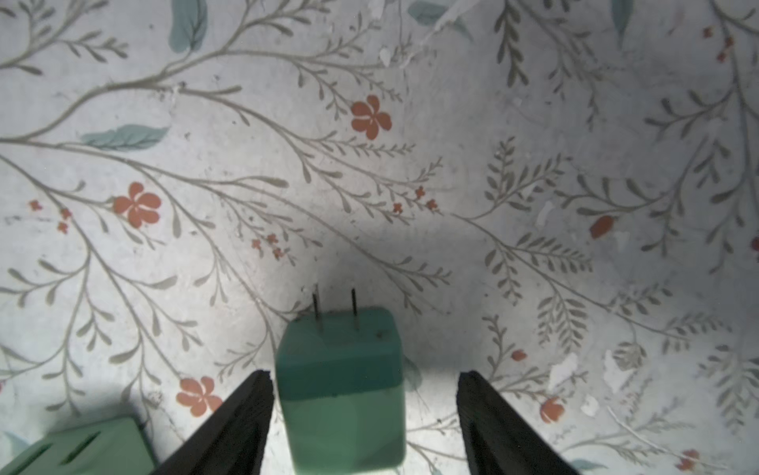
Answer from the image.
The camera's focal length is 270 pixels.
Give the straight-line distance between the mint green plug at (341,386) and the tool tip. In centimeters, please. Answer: 1.7 centimeters in a straight line.
